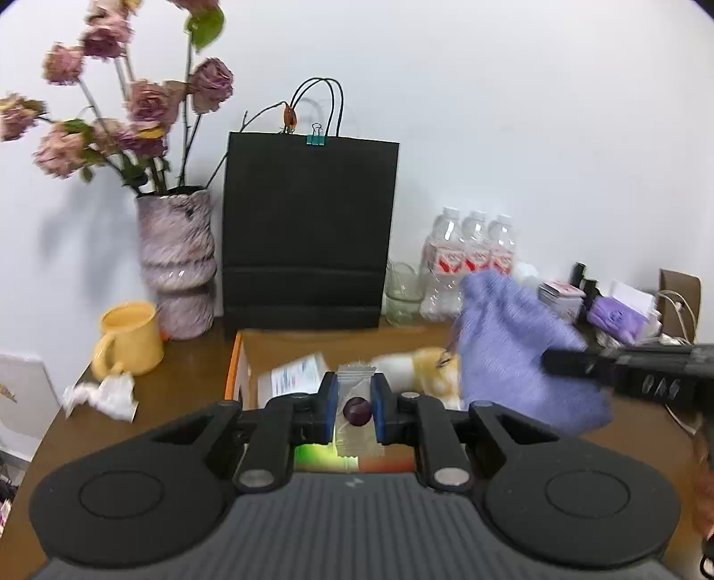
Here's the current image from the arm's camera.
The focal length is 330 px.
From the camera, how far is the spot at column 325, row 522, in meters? The camera is 0.047 m from the spot at column 325, row 522.
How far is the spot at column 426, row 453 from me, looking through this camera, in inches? Depth: 2.7 in.
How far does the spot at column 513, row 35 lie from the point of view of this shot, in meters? Estimated at 0.486 m.
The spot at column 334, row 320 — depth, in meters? It's about 0.542 m away.
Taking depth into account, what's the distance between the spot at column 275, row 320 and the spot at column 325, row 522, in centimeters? I get 48.9 cm.
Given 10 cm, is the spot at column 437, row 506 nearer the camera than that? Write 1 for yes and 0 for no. 1
